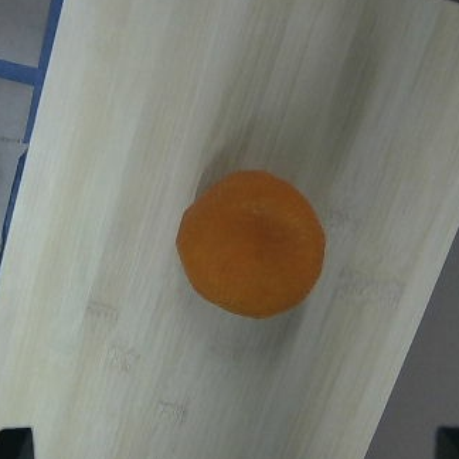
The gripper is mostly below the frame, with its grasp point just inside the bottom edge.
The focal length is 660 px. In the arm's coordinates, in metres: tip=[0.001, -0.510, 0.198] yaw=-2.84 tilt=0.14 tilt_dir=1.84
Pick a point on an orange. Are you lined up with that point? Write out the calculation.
Orange: at (251, 235)
Where the gripper would land: (207, 255)
Error right in the picture ≈ 0.020 m
Error up in the picture ≈ 0.010 m
Picture right, in the arm's axes = (cos(yaw), sin(yaw)) = (cos(-2.84), sin(-2.84)) = (-0.955, -0.297)
Picture up, in the arm's axes = (-sin(yaw), cos(yaw)) = (0.297, -0.955)
Move = error right × picture right + error up × picture up = 0.020 × (-0.955, -0.297) + 0.010 × (0.297, -0.955) = (-0.016, -0.015) m
Target = tip + move = (0.001, -0.510) + (-0.016, -0.015) = (-0.015, -0.525) m
Distance to move = √((-0.016)² + (-0.015)²) = 0.022 m
Lined up (within 0.02 m)? 0.022 ≥ 0.02, so no
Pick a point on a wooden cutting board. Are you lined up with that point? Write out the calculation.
Wooden cutting board: at (210, 58)
Where the gripper would land: (207, 255)
Error right in the picture ≈ 0.005 m
Error up in the picture ≈ 0.086 m
Picture right, in the arm's axes = (cos(yaw), sin(yaw)) = (cos(-2.84), sin(-2.84)) = (-0.955, -0.297)
Picture up, in the arm's axes = (-sin(yaw), cos(yaw)) = (0.297, -0.955)
Move = error right × picture right + error up × picture up = 0.005 × (-0.955, -0.297) + 0.086 × (0.297, -0.955) = (0.021, -0.084) m
Target = tip + move = (0.001, -0.510) + (0.021, -0.084) = (0.022, -0.594) m
Distance to move = √(0.021² + (-0.084)²) = 0.087 m
Lined up (within 0.02 m)? 0.087 ≥ 0.02, so no
